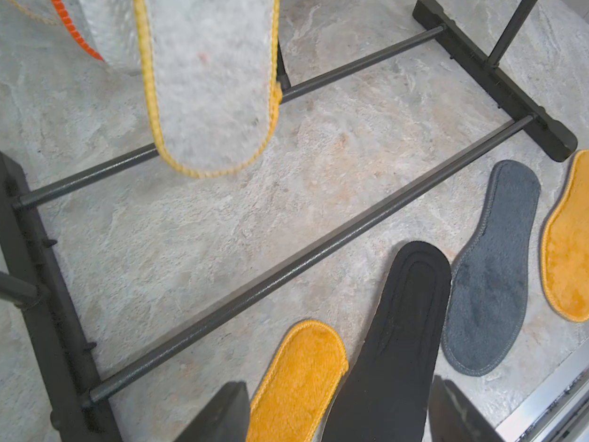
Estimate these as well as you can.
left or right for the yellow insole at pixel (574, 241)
Right
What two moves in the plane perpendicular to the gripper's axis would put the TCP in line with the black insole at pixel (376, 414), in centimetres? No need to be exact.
Right by 3 cm; down by 17 cm
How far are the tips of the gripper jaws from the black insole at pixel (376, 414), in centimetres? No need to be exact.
20 cm
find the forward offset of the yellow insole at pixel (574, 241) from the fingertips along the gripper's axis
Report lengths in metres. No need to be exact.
0.25 m
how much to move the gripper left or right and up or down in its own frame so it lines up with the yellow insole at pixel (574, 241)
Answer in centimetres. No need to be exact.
Right by 27 cm; down by 11 cm
